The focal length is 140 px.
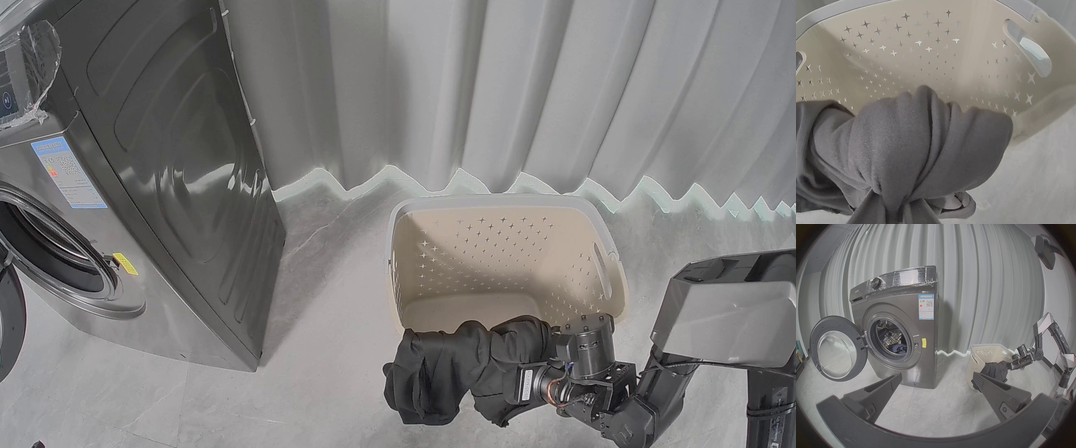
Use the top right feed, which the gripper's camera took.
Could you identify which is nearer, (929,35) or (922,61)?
(929,35)

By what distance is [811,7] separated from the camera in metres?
0.34

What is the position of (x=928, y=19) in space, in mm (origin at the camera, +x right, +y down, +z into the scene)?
(-4, -175, 239)

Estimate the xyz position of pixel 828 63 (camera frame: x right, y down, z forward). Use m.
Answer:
(-0.230, -0.110, 0.235)

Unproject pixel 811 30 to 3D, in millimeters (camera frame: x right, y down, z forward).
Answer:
(-229, -165, 173)

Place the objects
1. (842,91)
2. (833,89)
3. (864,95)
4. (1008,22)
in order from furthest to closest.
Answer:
1. (864,95)
2. (842,91)
3. (833,89)
4. (1008,22)

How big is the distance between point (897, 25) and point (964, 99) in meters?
0.26

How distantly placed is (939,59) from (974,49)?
0.262 feet

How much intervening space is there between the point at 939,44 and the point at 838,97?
10.63 inches

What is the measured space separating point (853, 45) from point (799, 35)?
0.12 m

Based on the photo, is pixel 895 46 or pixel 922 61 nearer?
pixel 895 46

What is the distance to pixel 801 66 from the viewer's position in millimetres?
169

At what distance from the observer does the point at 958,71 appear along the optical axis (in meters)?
0.35

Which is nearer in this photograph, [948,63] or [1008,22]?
[1008,22]

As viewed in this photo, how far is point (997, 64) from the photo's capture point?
256 mm

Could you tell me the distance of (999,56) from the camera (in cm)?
24.3

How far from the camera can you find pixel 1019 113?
21.6cm

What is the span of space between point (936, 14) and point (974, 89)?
19.4 cm

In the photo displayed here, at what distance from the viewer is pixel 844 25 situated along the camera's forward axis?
8.12 inches

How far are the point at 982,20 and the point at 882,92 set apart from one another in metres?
0.31

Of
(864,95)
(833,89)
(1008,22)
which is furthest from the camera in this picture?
(864,95)

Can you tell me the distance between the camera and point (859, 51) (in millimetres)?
265

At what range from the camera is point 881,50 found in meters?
0.27
